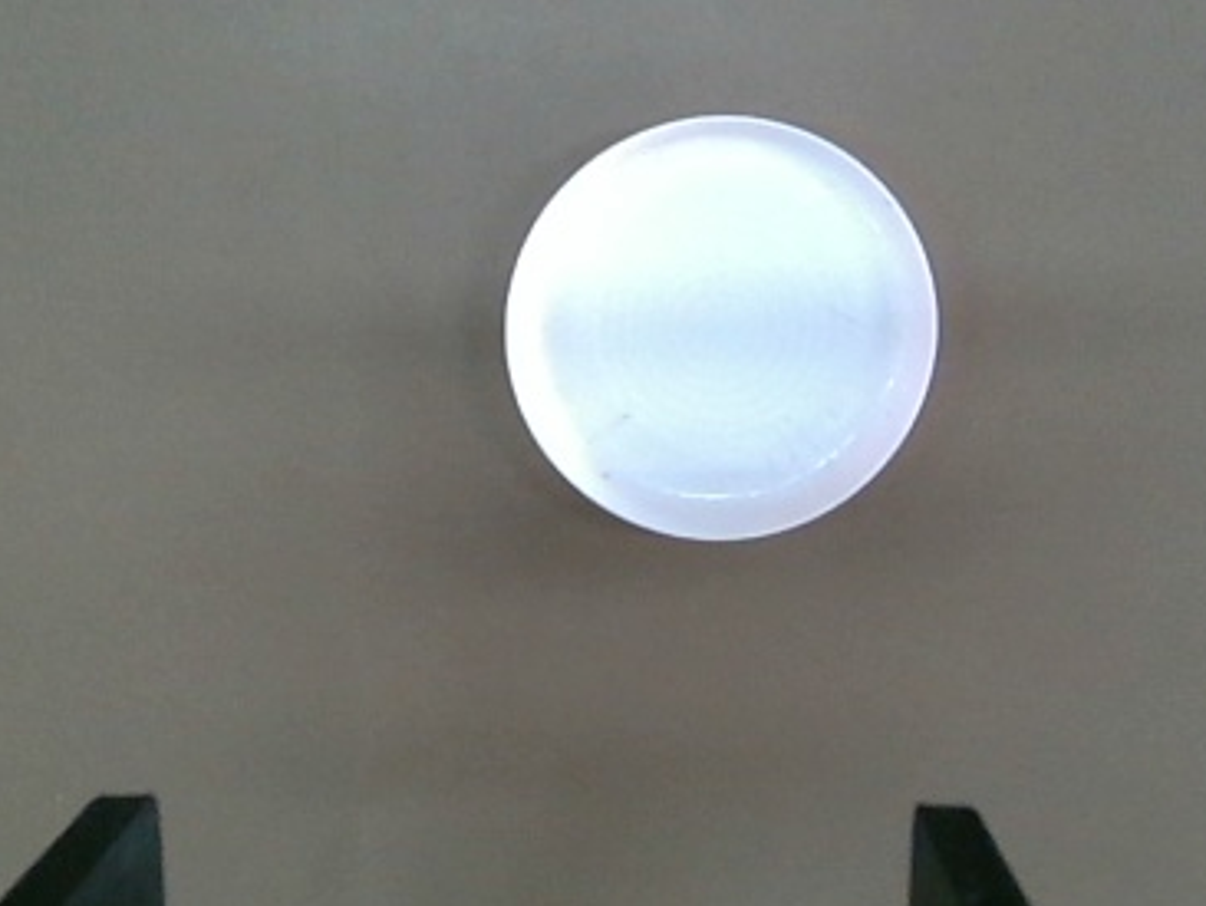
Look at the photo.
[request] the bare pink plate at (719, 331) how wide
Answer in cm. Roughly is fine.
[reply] 19 cm
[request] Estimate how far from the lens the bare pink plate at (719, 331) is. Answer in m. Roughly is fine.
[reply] 0.56 m
